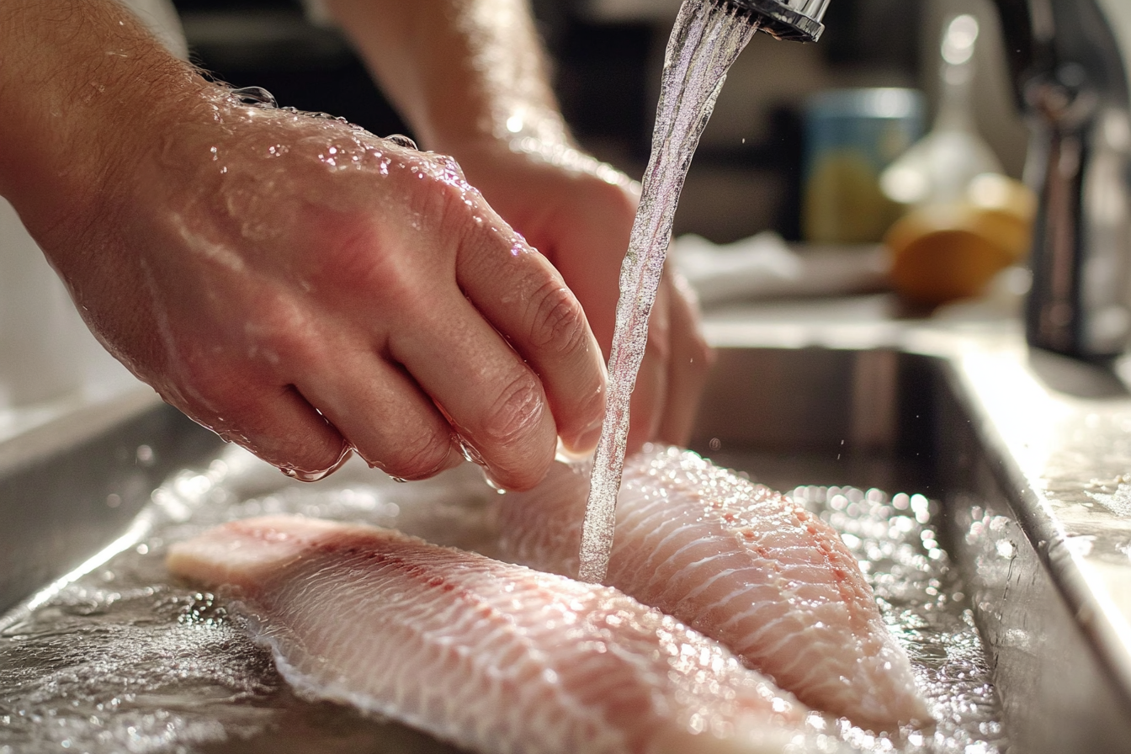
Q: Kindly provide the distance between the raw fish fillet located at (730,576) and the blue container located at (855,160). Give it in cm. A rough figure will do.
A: 74 cm.
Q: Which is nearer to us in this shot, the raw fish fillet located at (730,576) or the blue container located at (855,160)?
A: The raw fish fillet.
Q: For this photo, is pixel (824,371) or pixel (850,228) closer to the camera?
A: Pixel (824,371).
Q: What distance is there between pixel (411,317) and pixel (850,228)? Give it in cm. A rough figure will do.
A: 79 cm.
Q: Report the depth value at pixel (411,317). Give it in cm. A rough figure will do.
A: 41 cm.
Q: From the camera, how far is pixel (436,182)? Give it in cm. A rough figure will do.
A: 41 cm.
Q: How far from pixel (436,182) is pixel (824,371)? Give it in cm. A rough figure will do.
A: 35 cm.
